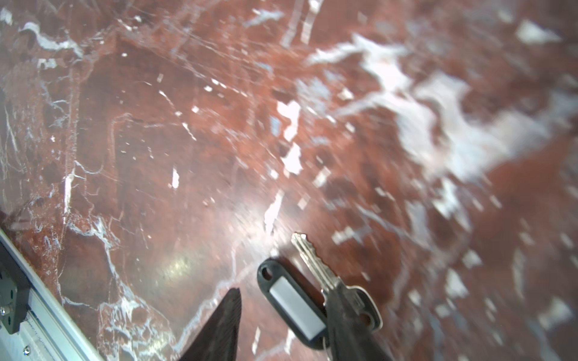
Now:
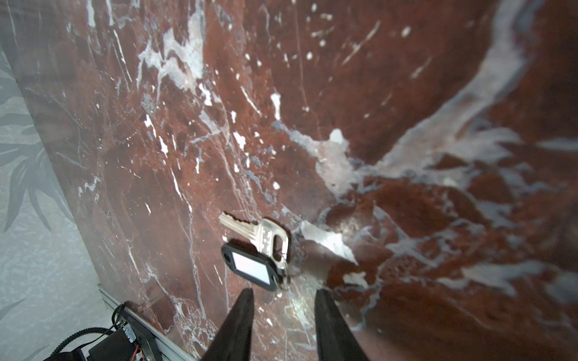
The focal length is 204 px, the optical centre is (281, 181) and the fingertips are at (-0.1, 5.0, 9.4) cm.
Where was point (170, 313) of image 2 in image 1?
[101, 295]
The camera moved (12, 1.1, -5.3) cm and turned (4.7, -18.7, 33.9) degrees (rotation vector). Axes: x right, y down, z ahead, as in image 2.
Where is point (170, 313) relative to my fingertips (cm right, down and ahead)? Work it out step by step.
Match in image 1: (101, 295)
Lens distortion: small
Without the rotation = (101, 295) rotated by (-4.7, 18.7, -33.9) degrees = (269, 356)
Disparity in x = 269 - 170 = 99 px
Pixels from centre = 269 - 281 = -12 px
Depth = (focal length × move right - pixels from centre × move ahead) / disparity = (204 × 12 - (-12) × (-5.3)) / 99 = (2448 - 63.6) / 99 = 2384.4 / 99 = 24.1 cm
Right of the camera ≈ -13.1 cm
Down from the camera ≈ 14.6 cm
From the fingertips = (right, down, depth) - fingertips = (-13.1, 14.6, 24.1) - (-0.1, 5.0, 9.4) = (-13.0, 9.6, 14.7) cm
Between the fingers? no
